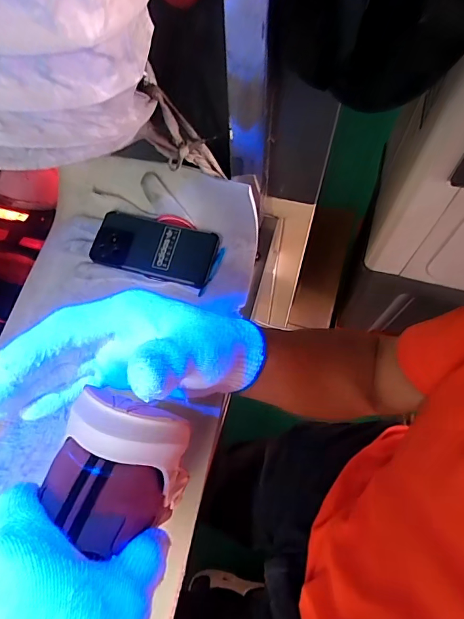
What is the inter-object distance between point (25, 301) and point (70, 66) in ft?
1.217

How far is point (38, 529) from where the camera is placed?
0.673 feet

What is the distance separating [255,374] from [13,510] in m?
0.187

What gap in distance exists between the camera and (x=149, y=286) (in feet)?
1.840

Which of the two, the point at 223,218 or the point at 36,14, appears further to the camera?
the point at 223,218

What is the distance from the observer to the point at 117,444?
24.1 centimetres

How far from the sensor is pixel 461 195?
60.2cm

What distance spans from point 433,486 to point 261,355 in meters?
0.166

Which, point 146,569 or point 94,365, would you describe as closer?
point 146,569

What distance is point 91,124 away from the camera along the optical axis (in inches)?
12.03

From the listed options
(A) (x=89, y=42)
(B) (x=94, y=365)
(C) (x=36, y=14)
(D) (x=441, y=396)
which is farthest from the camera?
(D) (x=441, y=396)

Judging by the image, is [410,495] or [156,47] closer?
[410,495]

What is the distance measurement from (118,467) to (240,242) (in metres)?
0.383

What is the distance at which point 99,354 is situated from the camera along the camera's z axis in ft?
0.971

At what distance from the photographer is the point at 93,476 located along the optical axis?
23.3 cm

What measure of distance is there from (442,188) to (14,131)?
0.557 meters

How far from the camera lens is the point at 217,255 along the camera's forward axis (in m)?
0.562

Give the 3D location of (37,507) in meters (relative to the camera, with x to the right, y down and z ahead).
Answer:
(-0.104, 0.106, 0.221)

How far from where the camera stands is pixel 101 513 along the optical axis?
232 millimetres

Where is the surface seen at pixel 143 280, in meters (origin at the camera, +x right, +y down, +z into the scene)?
(-0.120, -0.039, 0.561)

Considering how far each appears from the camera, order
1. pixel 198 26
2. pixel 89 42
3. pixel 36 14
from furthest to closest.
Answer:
1. pixel 198 26
2. pixel 89 42
3. pixel 36 14

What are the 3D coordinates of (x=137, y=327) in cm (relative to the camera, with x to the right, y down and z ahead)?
(-6.1, 1.2, 27.0)

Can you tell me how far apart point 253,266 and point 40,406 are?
34.3 centimetres
